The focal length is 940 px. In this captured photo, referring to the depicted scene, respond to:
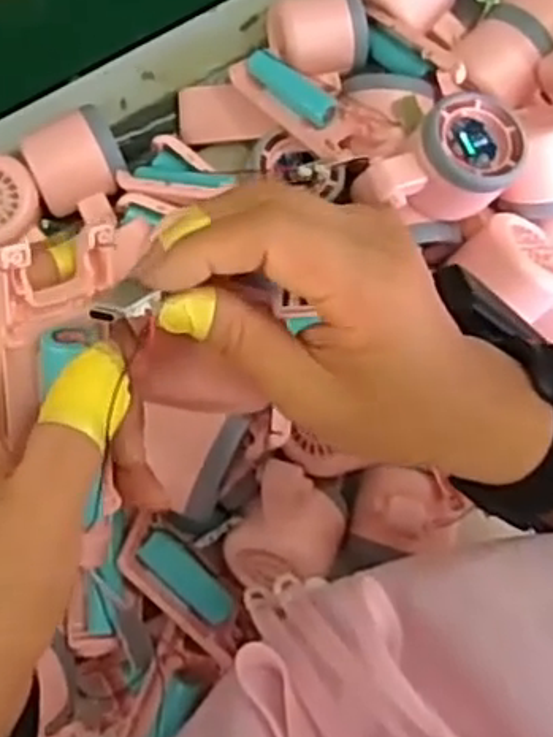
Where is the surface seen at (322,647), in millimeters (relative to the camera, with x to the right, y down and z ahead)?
(14, 92, 353)

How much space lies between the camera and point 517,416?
1.110 feet

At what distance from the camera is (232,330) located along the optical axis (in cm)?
29.5

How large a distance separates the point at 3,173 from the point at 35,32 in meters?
0.21

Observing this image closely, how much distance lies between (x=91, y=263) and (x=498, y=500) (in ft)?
0.55

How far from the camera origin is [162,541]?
0.52m

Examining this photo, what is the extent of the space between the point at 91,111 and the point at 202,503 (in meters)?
0.24

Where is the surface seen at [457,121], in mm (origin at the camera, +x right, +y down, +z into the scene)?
(98, -135, 504)

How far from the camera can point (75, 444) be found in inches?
10.59

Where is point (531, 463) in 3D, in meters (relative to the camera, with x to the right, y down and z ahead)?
(0.086, 0.029, 0.341)

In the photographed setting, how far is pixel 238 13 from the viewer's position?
62.0 cm

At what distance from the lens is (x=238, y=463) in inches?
20.64

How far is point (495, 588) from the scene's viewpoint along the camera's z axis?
325mm

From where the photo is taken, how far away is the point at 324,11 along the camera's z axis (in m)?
0.57

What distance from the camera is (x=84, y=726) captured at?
56.5 centimetres
